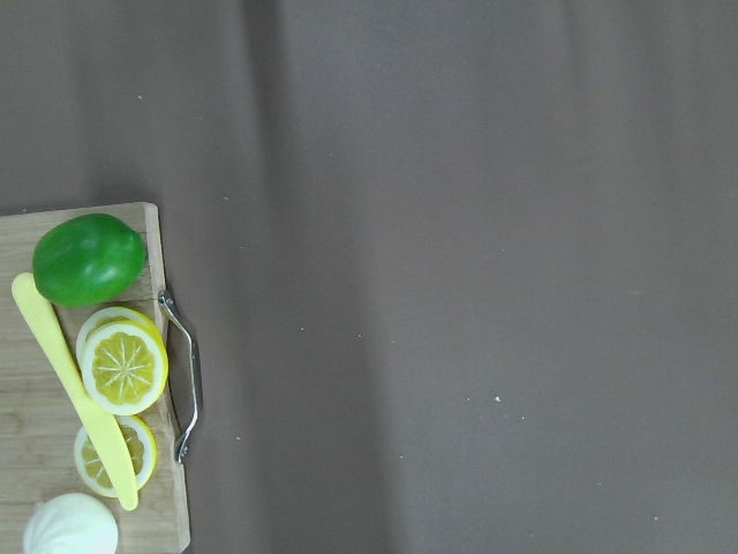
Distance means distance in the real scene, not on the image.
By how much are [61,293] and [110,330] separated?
39 mm

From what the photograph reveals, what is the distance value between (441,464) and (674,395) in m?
0.151

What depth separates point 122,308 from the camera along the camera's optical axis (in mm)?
347

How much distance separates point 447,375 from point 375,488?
0.297ft

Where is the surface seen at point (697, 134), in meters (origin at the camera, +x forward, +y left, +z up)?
(0.320, -0.196, 0.085)

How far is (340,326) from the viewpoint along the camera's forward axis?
35.2 cm

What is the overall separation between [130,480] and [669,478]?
0.344 metres

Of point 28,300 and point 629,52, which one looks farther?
point 28,300

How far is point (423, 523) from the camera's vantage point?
351mm

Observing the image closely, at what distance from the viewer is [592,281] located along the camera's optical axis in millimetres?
331

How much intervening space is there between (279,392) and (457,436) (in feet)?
0.397

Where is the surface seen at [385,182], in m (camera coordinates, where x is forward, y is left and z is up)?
(0.345, -0.010, 0.060)

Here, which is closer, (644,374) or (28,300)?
(644,374)

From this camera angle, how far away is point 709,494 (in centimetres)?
32.8

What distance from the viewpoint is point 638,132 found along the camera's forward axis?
32.4 cm

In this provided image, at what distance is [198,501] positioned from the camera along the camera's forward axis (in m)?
0.370

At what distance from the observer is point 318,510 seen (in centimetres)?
36.0

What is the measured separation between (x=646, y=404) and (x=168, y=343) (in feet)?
1.028

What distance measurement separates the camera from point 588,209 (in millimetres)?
330

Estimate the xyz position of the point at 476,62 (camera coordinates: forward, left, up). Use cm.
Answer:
(33.4, -6.7, 13.3)
